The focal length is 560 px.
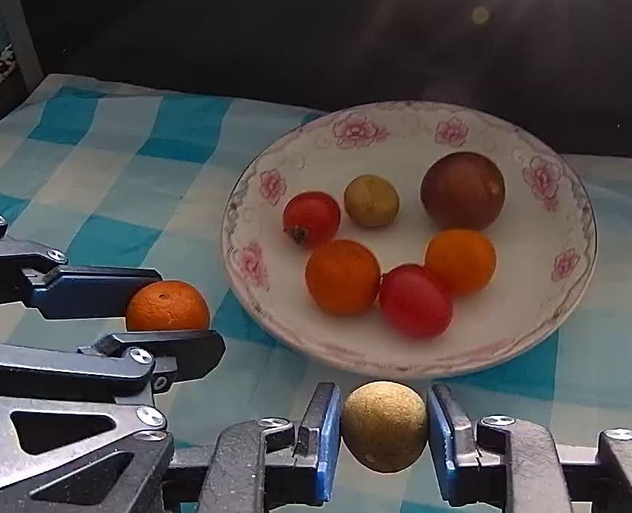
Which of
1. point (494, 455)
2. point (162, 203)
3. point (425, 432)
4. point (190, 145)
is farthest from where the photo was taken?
point (190, 145)

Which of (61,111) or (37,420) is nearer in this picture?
(37,420)

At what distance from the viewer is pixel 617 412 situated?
215 mm

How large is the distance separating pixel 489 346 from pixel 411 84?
0.581ft

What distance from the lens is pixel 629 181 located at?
0.300 metres

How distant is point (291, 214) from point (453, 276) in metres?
0.087

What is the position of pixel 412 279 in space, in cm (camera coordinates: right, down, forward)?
(4.1, 1.0, 23.9)

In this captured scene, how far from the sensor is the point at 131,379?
12.9 centimetres

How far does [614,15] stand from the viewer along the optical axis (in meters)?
0.245

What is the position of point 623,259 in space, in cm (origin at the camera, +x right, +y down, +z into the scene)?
(16.2, 0.1, 26.8)

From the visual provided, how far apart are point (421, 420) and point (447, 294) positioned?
0.386 ft

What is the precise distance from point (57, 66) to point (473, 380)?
1.367 feet

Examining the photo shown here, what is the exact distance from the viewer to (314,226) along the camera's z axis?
10.93 inches

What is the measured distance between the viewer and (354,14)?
305 mm

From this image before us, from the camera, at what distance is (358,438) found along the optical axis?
128mm

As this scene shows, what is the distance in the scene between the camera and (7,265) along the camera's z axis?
0.522 ft

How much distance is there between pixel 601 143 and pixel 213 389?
0.264 metres

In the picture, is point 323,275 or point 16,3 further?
point 16,3

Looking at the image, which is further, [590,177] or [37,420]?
[590,177]

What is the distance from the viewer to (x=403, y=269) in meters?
0.244

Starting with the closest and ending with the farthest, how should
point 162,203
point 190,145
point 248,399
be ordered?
1. point 248,399
2. point 162,203
3. point 190,145

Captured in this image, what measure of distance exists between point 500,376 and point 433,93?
0.179m

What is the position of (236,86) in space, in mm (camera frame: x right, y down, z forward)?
(-57, -118, 380)
